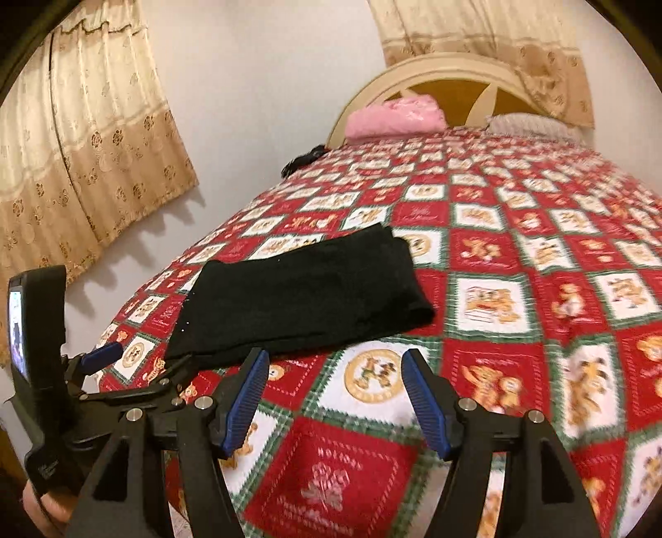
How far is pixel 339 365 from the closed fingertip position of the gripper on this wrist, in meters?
0.083

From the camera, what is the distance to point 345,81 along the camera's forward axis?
1470mm

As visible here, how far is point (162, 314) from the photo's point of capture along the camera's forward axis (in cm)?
35.5

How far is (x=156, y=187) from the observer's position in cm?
106.2

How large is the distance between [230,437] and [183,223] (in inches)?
63.53

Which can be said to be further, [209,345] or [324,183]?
[324,183]

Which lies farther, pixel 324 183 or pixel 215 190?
pixel 215 190

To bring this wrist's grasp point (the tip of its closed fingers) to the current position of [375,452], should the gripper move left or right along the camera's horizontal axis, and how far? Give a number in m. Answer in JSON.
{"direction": "right", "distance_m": 0.025}

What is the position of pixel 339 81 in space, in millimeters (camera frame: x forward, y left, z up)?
(1480, -35, 1546)

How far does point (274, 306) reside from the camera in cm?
25.3

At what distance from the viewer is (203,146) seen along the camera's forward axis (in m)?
1.366

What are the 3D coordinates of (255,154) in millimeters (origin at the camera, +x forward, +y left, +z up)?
(1821, 660, 1060)

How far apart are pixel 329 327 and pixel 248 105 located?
7.263 ft

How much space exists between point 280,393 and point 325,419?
0.048m

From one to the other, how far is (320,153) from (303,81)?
2.333ft

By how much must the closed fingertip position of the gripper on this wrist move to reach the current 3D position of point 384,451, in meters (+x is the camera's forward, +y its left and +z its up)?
(0.008, -0.031, -0.073)

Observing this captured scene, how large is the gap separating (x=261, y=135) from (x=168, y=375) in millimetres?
2234

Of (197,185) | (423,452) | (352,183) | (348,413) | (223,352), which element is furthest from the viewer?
(197,185)

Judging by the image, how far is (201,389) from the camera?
217 millimetres

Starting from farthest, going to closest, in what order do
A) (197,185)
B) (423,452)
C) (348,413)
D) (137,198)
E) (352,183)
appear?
(197,185), (137,198), (352,183), (348,413), (423,452)

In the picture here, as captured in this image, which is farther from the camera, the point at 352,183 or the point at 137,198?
the point at 137,198

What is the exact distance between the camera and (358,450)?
0.467 feet

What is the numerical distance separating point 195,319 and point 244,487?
198mm

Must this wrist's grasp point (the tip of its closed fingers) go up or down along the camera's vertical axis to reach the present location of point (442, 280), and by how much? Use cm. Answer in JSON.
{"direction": "up", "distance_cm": 4.0}

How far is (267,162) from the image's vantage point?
196.4cm

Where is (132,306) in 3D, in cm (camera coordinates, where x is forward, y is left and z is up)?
(43.0, 45.4, -5.1)

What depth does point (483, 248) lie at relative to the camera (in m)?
0.278
